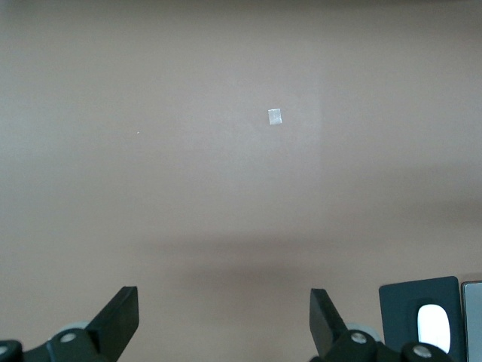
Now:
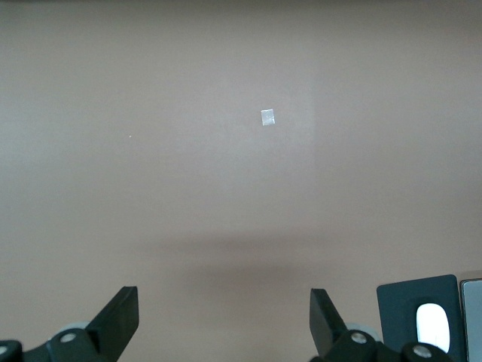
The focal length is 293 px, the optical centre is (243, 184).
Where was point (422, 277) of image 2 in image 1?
[424, 278]
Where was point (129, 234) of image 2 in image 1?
[135, 229]
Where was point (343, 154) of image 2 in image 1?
[349, 154]
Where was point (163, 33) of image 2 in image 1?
[172, 31]
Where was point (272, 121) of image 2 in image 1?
[279, 121]
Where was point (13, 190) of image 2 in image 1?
[20, 183]
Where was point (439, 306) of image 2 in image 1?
[440, 307]
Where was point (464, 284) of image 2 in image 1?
[465, 286]
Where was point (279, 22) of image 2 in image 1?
[288, 22]
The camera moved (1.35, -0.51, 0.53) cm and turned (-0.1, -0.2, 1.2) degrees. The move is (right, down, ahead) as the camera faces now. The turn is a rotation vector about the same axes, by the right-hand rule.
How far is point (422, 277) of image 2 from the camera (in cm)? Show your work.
Match in image 1: (424, 278)
Lens distortion: small
Without the rotation = (424, 278) rotated by (0.1, 0.2, -1.2) degrees = (427, 274)
Shift in x = 427 - 422 = 5 px, too small to triangulate
Depth by eye ≈ 58.7 cm
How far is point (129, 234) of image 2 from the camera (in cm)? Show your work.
Match in image 1: (135, 229)
Lens distortion: small
Without the rotation = (135, 229) rotated by (0.1, 0.2, -1.2) degrees = (137, 231)
Shift in x = 137 - 129 = 8 px, too small to triangulate
Depth by eye ≈ 59.8 cm
